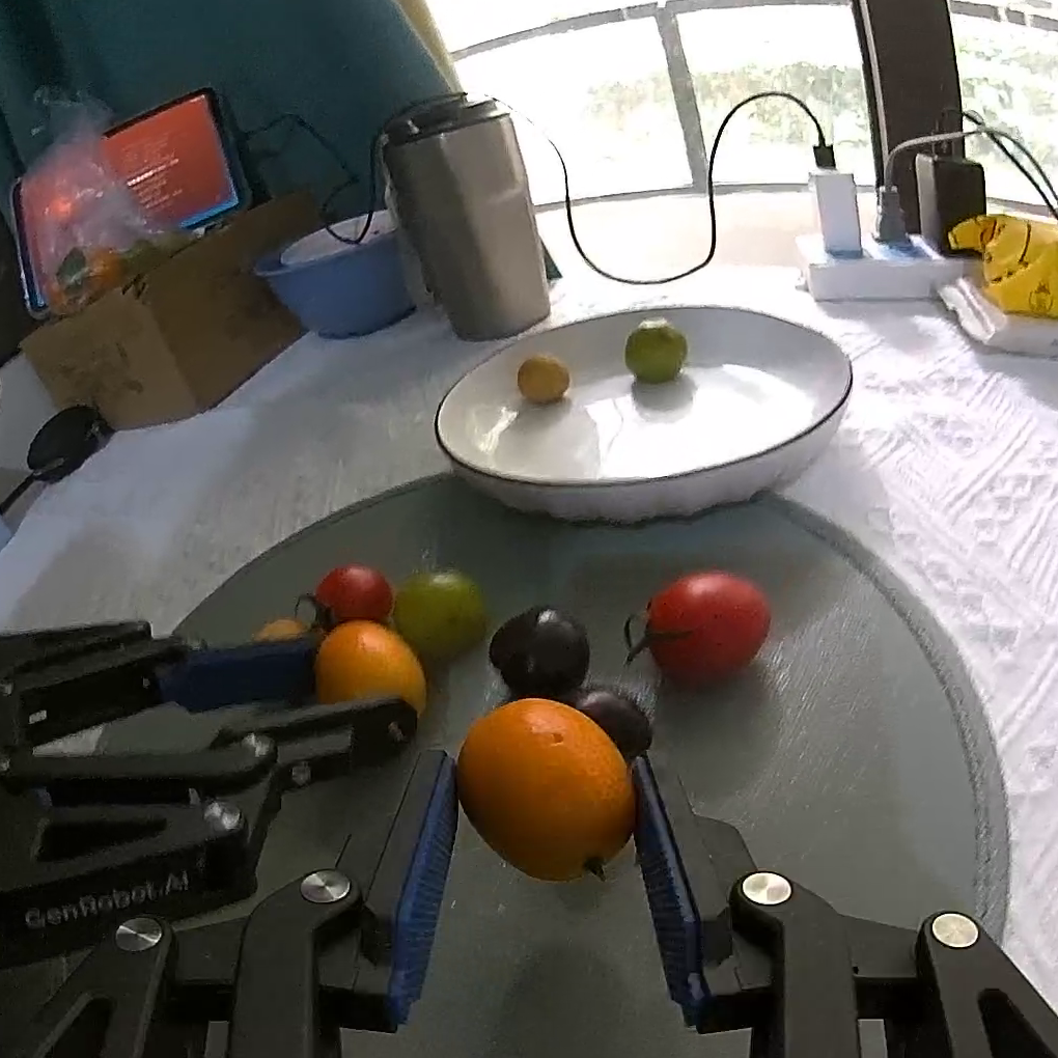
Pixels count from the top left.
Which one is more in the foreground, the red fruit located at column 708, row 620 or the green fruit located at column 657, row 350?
the red fruit
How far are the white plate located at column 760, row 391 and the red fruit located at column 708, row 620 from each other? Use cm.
I get 15.7 cm.
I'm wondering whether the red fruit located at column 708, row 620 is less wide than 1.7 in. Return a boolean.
true
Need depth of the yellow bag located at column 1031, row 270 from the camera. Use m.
That's 0.224 m.
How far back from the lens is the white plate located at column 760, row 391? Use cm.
26.7 cm from the camera.
